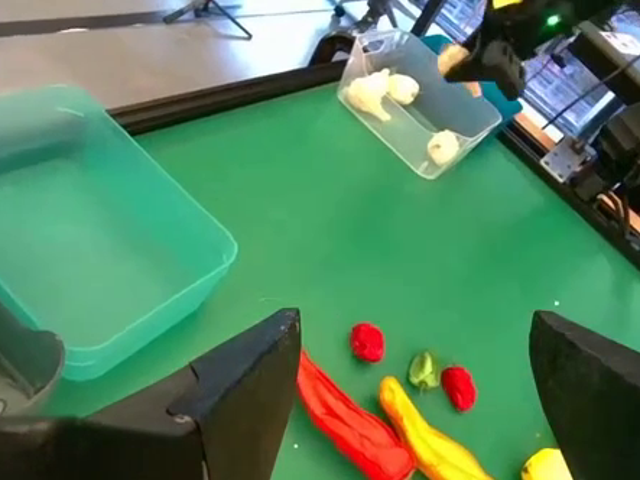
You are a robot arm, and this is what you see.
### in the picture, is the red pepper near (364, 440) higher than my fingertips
No.

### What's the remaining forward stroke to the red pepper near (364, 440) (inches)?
6.4 in ahead.

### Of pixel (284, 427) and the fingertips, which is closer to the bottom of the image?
Pixel (284, 427) is closer to the bottom edge than the fingertips.

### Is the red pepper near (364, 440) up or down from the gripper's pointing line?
Go down.

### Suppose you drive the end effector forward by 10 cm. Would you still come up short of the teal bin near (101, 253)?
yes

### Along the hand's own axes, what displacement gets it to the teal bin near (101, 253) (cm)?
Go 20.2 cm to the left, 6.3 cm down and 22.4 cm forward.

